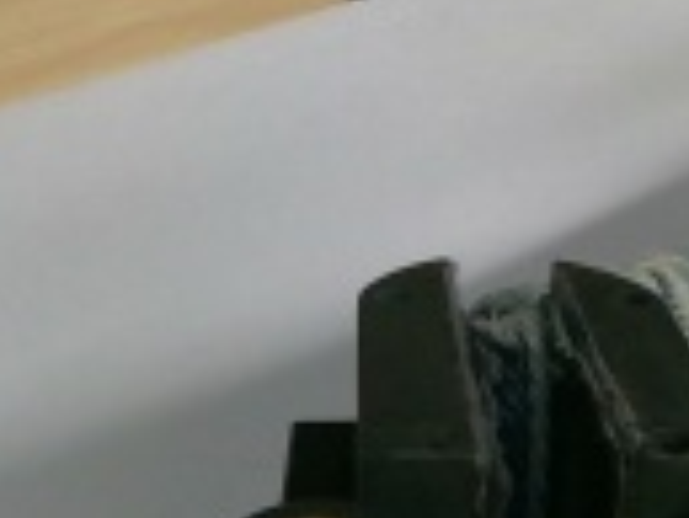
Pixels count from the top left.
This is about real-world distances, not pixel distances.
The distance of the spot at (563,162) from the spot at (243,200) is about 8.7 cm.
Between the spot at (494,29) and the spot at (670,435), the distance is 25.0 cm.
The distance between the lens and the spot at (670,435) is 8.2 cm.
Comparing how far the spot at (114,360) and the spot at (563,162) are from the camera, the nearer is the spot at (114,360).
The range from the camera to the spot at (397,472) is 8.3 cm.
